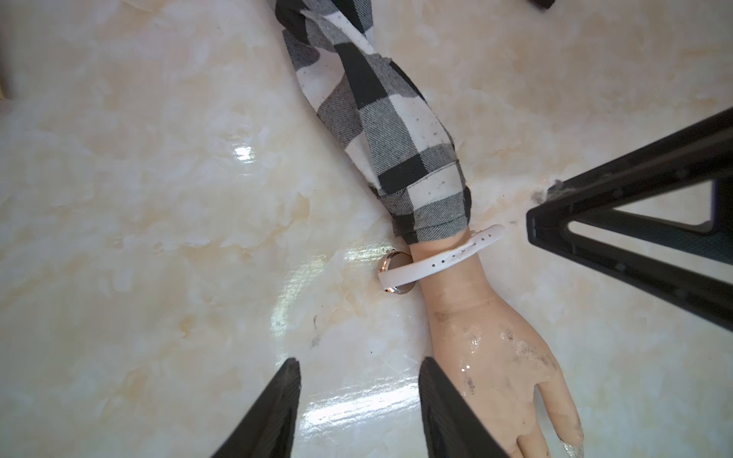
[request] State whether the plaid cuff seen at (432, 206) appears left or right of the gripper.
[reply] right
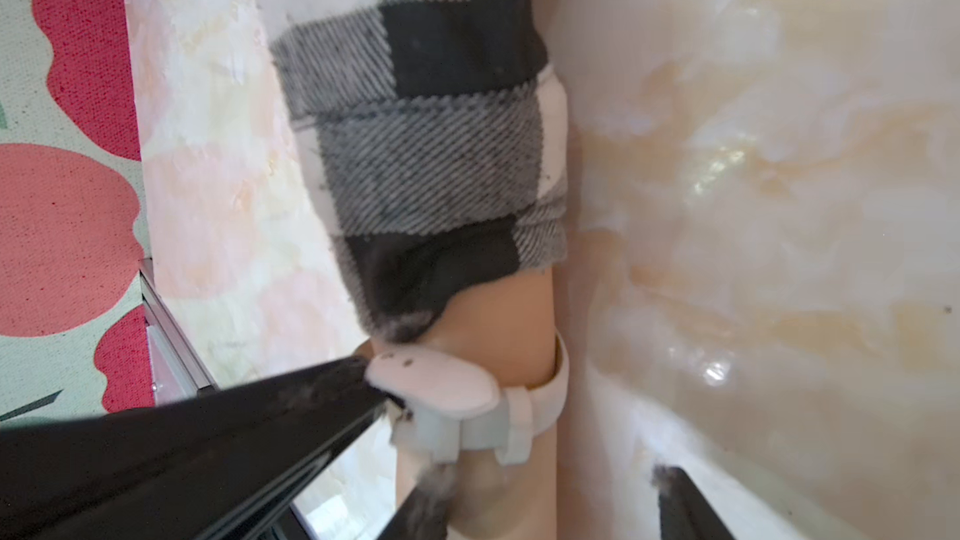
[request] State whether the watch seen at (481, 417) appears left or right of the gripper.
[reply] left
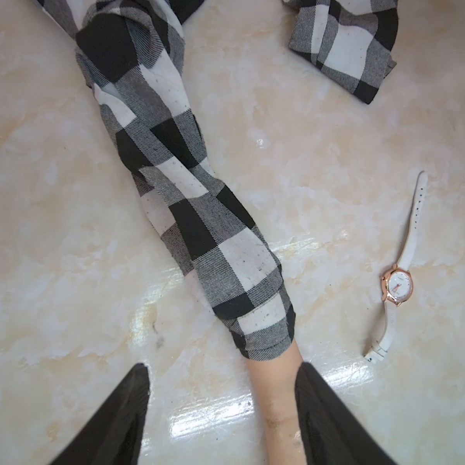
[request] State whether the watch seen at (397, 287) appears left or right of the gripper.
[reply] right
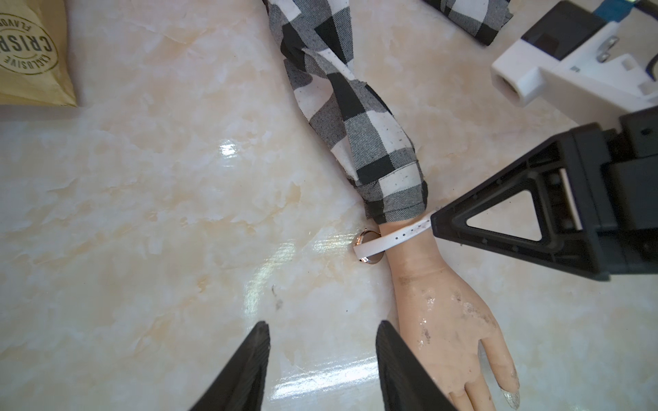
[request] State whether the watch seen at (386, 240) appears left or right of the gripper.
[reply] right
